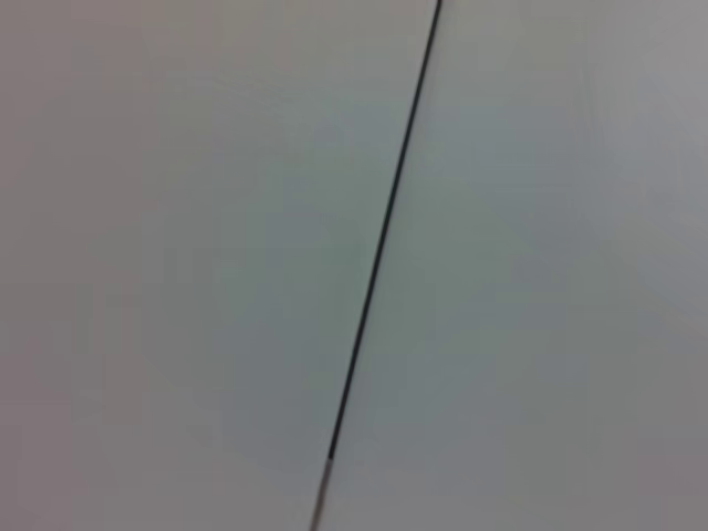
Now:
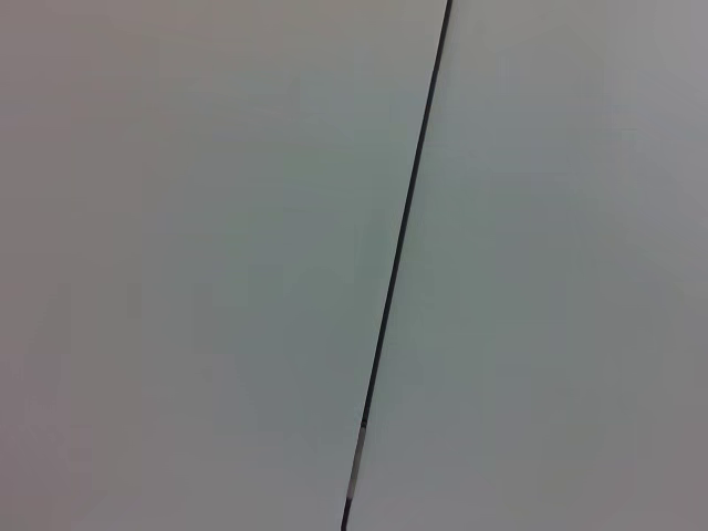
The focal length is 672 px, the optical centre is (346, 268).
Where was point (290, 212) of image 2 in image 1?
[249, 219]
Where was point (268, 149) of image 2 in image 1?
[226, 149]
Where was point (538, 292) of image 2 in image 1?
[518, 315]
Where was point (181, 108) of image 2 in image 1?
[131, 101]
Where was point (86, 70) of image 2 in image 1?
[27, 55]
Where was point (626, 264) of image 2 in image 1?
[613, 287]
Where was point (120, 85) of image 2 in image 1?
[63, 73]
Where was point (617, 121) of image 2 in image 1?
[606, 133]
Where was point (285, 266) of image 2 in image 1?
[242, 278]
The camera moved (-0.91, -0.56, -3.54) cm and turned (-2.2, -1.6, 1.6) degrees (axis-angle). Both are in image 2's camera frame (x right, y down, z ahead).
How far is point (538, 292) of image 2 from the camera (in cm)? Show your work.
Match in image 1: (518, 315)
Lens distortion: small
Corrected for the turn = (518, 315) rotated by (2.2, 1.6, -1.6) degrees = (539, 284)
Shift in y = 284 - 292 = -8 px, too small to triangulate
Depth ≈ 39.8 cm
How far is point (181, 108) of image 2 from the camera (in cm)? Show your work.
Match in image 1: (131, 101)
Lens distortion: small
Corrected for the turn = (131, 101) rotated by (2.2, 1.6, -1.6) degrees = (145, 81)
Shift in x = 145 - 181 = -36 px
Pixels from centre = 145 - 346 = -201 px
Depth = (focal length × move right - pixels from centre × move ahead) / shift = (672 × (-0.91) - (-201) × (-3.54)) / (-36) = (-611.52 - 711.54) / (-36) = -1323.06 / (-36) = 36.8 cm
